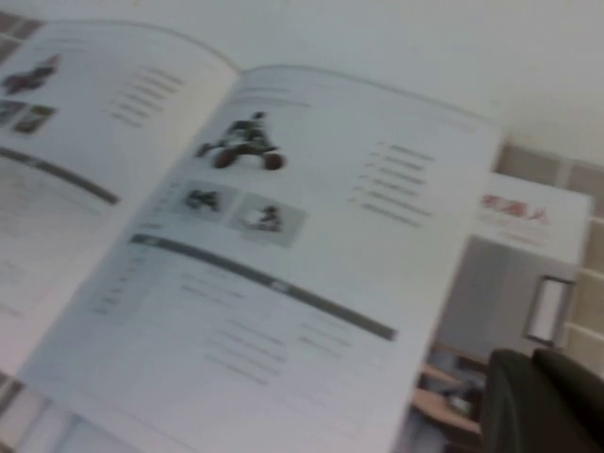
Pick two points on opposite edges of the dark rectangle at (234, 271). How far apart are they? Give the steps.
True size ~ 17.7 cm
Edge pixels: (137, 234), (395, 333)
Apparent size = sqrt((395 - 137)**2 + (333 - 234)**2) = 276 px
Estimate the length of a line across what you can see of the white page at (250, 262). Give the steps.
True size ~ 20.1 cm
Edge pixels: (138, 222), (431, 328)
Apparent size = sqrt((431 - 138)**2 + (328 - 222)**2) = 312 px
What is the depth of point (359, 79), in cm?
41.8
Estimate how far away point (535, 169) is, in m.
0.397
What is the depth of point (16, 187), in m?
0.417
